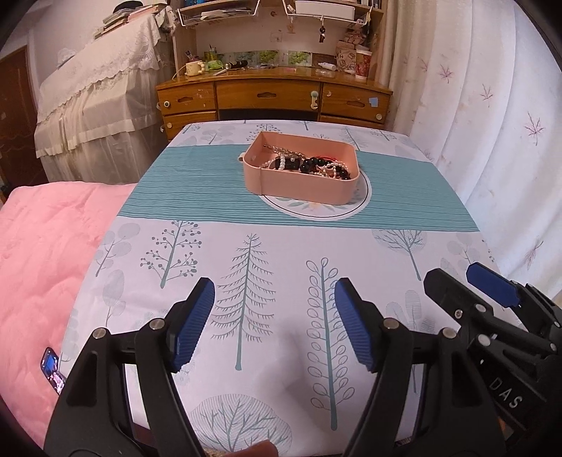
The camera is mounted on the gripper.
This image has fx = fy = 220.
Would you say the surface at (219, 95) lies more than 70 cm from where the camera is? yes
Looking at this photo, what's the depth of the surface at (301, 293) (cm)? Approximately 22.0 cm.
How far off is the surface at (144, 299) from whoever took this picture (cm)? Approximately 20.6 cm.
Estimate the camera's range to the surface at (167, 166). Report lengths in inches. The depth is 15.5 in.
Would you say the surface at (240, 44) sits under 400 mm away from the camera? no
